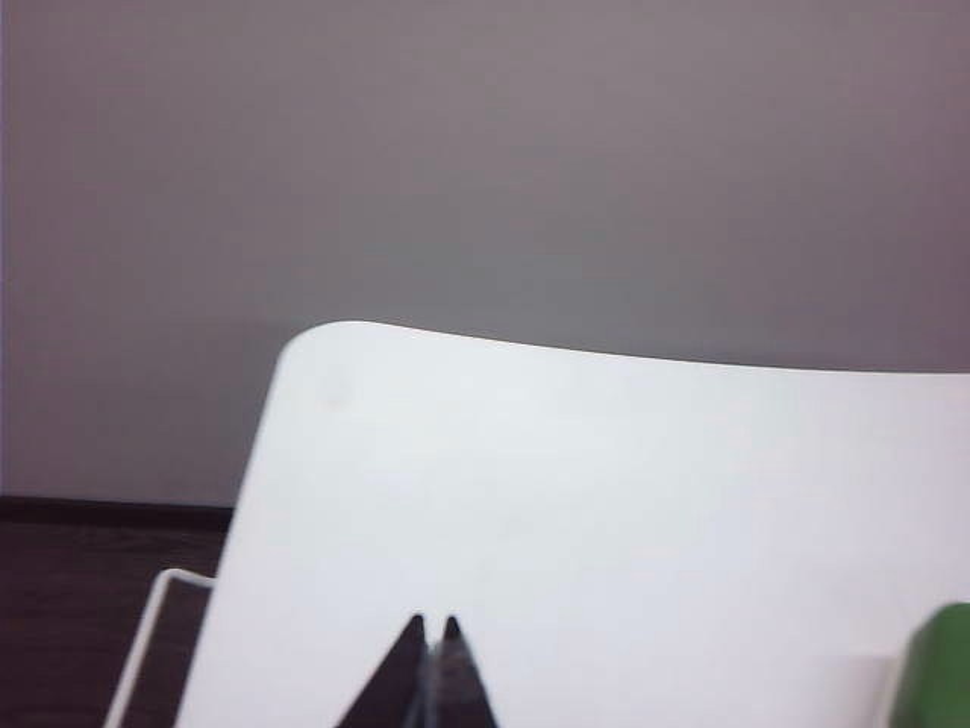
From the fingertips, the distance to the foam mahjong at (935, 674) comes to 268 mm.
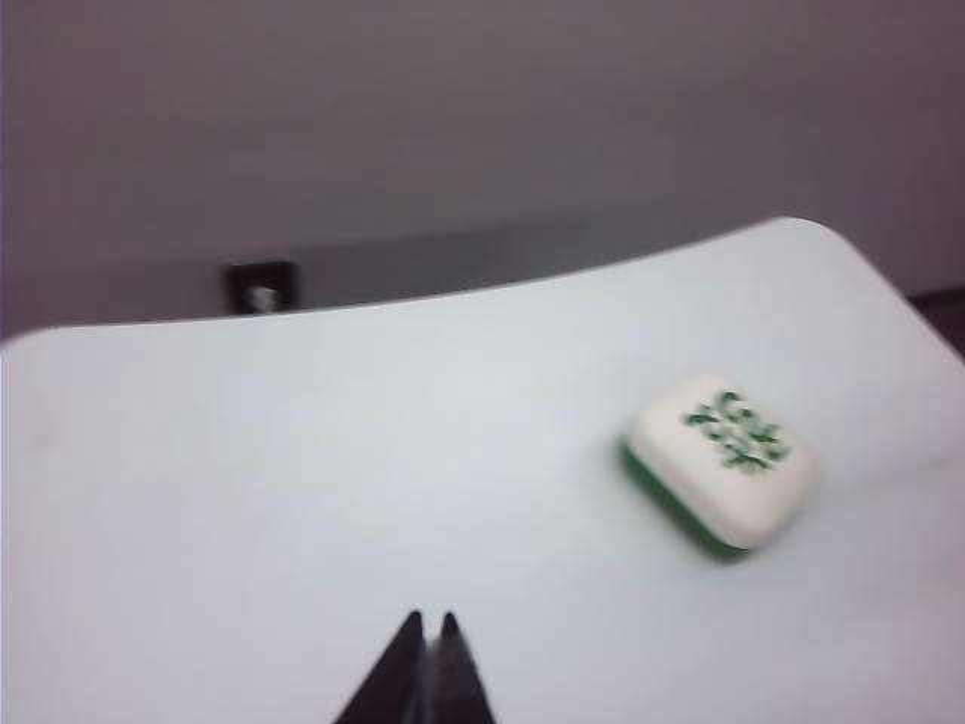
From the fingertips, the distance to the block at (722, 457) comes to 335 mm.
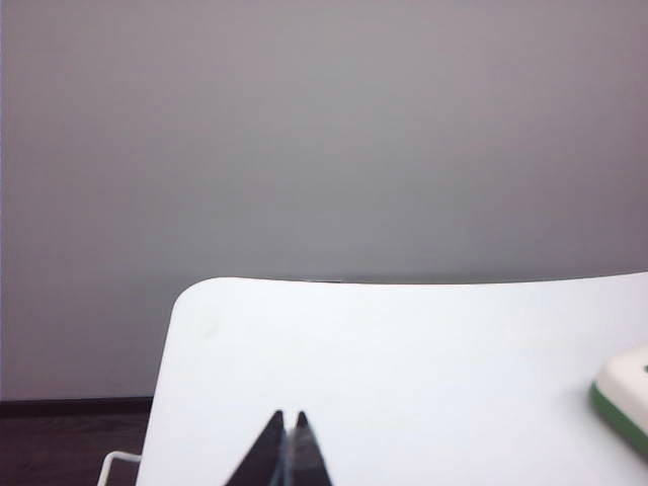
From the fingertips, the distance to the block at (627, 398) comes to 361 mm.
